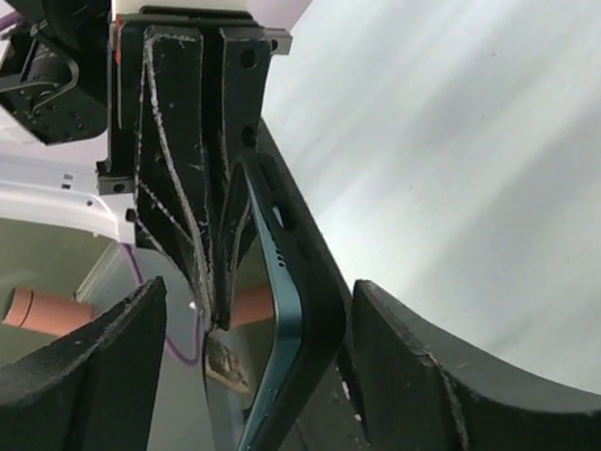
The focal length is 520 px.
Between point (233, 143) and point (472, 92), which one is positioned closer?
point (233, 143)

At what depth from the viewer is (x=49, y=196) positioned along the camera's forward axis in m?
0.452

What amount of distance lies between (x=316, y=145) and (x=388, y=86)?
101mm

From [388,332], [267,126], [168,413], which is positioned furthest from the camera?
[267,126]

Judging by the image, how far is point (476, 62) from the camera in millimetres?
435

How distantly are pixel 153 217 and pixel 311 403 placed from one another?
0.256 meters

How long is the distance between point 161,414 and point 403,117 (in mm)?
440

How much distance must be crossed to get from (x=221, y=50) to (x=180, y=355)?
1.582 ft

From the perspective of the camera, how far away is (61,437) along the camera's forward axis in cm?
6.8

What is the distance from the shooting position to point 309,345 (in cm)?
13.6

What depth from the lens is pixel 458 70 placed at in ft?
1.468

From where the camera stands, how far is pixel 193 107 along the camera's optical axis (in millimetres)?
213

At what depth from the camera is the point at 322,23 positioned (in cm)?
64.2

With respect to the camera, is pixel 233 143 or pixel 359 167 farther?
pixel 359 167

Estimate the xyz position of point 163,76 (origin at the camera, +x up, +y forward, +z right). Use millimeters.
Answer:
(60, 203, -55)

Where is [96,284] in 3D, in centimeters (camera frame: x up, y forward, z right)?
(-11.2, 94.4, -38.5)

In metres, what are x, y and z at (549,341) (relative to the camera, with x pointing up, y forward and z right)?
(-0.070, 0.319, 0.149)

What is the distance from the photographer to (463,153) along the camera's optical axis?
41.4 centimetres

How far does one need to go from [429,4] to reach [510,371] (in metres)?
0.490

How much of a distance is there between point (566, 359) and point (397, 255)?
0.497 feet

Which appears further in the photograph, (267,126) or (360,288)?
(267,126)

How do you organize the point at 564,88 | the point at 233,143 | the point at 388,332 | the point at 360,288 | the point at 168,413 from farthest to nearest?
1. the point at 168,413
2. the point at 564,88
3. the point at 233,143
4. the point at 360,288
5. the point at 388,332

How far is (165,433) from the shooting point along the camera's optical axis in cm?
59.0
